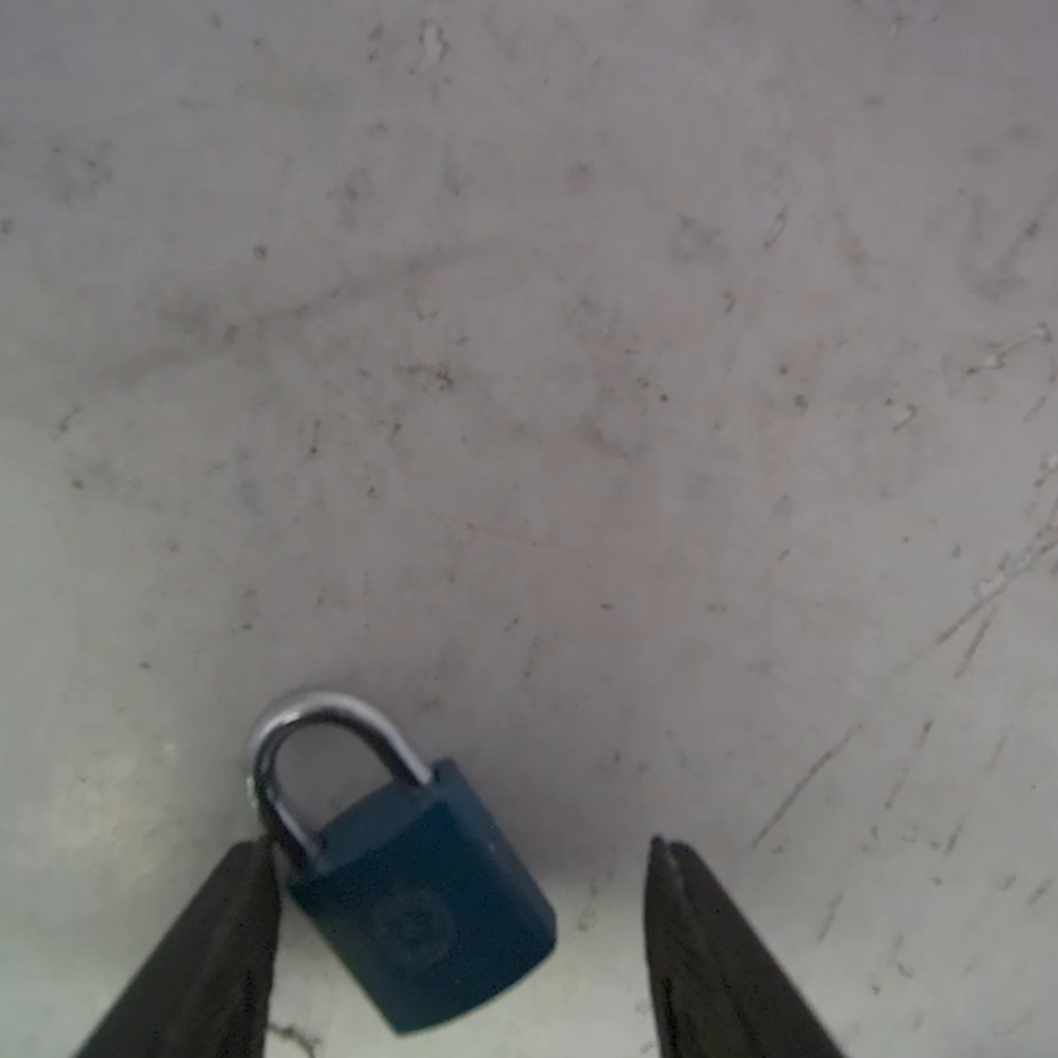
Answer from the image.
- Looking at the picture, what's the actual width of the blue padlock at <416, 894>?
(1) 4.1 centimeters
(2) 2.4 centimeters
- 2
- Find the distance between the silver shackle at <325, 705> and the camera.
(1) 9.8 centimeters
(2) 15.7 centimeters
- 1
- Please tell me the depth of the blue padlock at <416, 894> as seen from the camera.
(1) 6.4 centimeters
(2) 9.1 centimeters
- 2
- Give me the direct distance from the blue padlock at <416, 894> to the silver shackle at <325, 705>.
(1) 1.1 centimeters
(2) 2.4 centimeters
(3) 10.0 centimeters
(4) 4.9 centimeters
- 2
